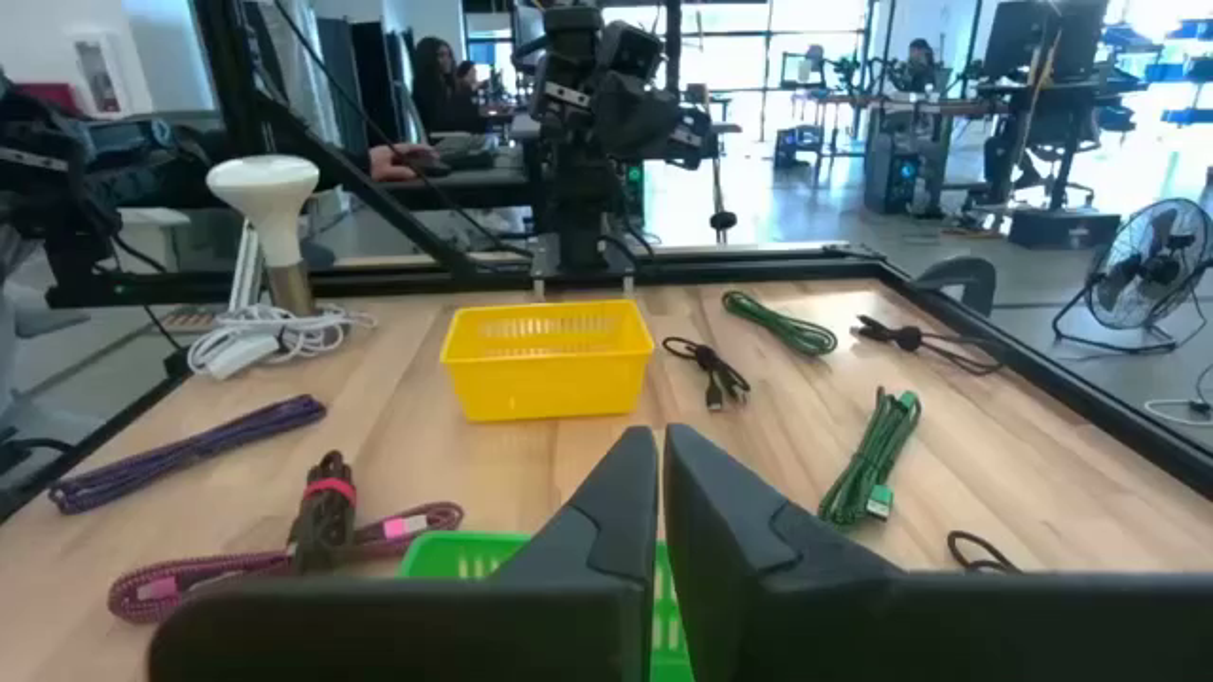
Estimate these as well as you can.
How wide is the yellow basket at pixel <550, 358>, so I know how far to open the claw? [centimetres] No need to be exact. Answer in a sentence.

The yellow basket at pixel <550, 358> measures 14 cm across.

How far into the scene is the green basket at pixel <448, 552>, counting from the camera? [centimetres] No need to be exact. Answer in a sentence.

From where the picture was taken, the green basket at pixel <448, 552> is about 26 cm away.

